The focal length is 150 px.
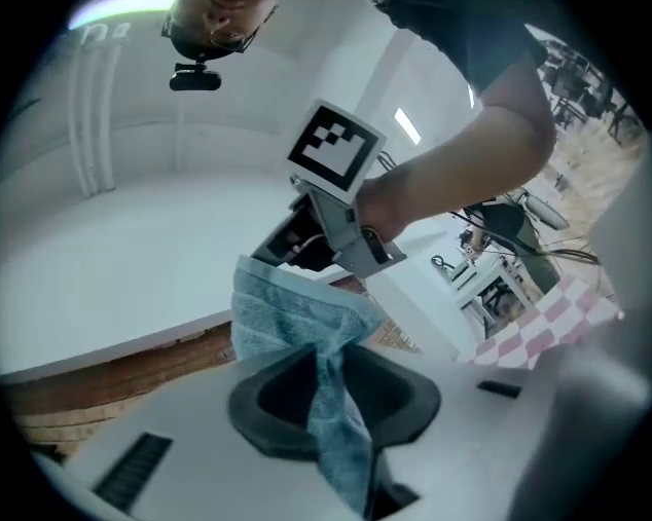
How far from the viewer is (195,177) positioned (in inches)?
41.70

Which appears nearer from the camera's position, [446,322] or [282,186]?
[446,322]

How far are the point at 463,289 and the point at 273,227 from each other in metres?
1.567

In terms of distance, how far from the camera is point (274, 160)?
170.0 cm

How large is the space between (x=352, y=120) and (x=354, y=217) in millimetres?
69

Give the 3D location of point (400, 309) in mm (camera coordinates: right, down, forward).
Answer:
(456, 302, 867)

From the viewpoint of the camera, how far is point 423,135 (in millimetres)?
2569

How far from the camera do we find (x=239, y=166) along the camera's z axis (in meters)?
1.523

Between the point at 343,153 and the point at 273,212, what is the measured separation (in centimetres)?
107.0

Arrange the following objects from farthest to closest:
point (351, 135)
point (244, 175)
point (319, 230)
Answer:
point (244, 175), point (319, 230), point (351, 135)

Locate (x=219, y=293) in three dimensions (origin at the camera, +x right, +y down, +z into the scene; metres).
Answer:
(-0.394, 0.120, 0.503)

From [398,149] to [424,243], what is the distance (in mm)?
2032

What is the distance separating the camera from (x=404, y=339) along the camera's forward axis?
81.4 centimetres

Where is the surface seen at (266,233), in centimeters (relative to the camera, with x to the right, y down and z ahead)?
(-33.9, -15.4, 85.2)

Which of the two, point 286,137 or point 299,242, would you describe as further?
point 286,137

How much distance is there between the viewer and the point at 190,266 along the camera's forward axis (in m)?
0.521

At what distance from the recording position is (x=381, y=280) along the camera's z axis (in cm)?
93.5

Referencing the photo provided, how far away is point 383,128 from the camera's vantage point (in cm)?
210.7

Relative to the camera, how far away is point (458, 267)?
1228 mm

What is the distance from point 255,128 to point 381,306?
83.60 inches

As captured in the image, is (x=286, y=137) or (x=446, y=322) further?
(x=286, y=137)

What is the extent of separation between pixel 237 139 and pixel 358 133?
6.506ft

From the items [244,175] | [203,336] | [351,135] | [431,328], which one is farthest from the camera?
[244,175]
